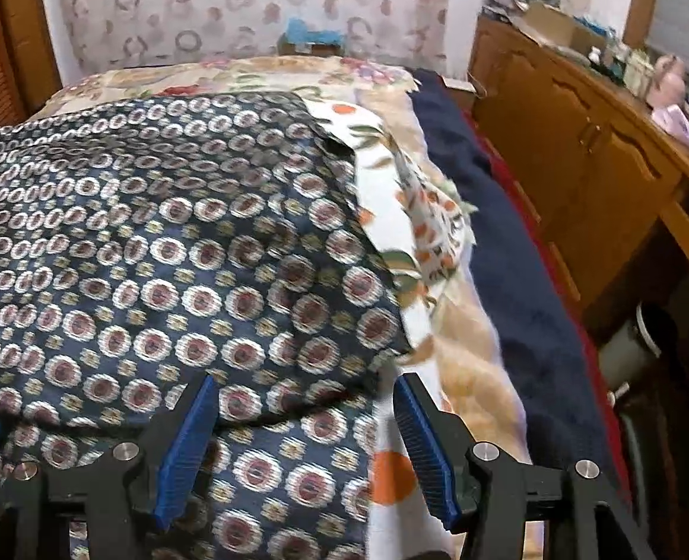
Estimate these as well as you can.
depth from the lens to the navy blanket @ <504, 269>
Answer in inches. Maybe 23.8 in.
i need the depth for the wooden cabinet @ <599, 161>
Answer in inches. The camera is 38.2 in from the wooden cabinet @ <599, 161>.
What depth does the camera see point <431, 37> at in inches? 67.4 in, roughly.
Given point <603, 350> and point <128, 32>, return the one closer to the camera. Point <603, 350>.
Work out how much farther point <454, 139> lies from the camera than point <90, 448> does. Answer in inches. Point <454, 139> is 30.2 in farther back.
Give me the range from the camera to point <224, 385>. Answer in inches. It's 5.3 in away.
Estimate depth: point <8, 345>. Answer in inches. Estimated at 4.9 in.
